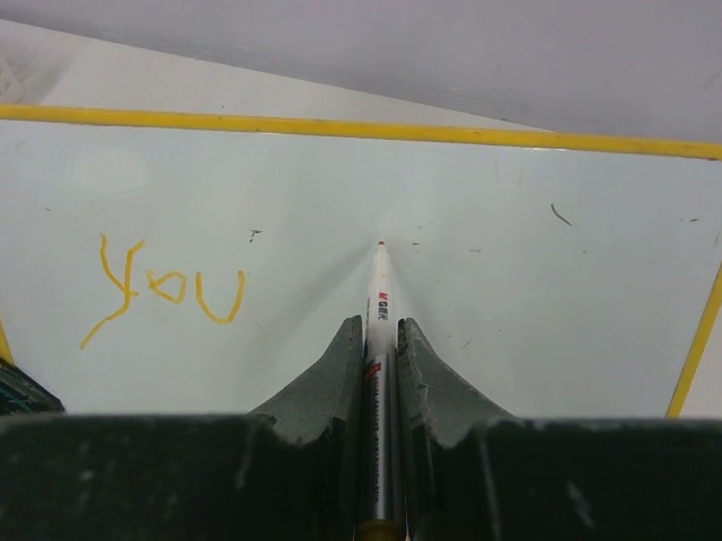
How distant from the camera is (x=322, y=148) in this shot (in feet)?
0.670

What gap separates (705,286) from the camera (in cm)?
20.8

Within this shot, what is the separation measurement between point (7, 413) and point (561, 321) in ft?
0.940

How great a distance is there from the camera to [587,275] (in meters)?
0.214

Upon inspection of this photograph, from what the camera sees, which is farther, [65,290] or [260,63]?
[260,63]

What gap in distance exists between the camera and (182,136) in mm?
207

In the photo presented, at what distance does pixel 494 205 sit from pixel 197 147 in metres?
0.128

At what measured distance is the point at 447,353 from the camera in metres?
0.239

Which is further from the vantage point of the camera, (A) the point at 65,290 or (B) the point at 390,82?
(B) the point at 390,82

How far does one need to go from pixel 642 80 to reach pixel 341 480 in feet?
1.865

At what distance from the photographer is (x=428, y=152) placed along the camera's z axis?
7.92 inches

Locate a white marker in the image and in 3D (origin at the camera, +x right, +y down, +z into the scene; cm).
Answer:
(380,293), at (0.7, 0.8, 16.2)

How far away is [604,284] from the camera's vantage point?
0.215 m

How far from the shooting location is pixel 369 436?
9.8cm

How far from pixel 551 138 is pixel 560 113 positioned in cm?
41.2

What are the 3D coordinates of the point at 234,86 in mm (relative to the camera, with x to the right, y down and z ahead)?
(-148, -216, 579)

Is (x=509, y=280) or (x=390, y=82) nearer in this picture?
(x=509, y=280)

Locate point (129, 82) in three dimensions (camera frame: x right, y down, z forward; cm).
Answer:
(-26.7, -21.7, 57.5)
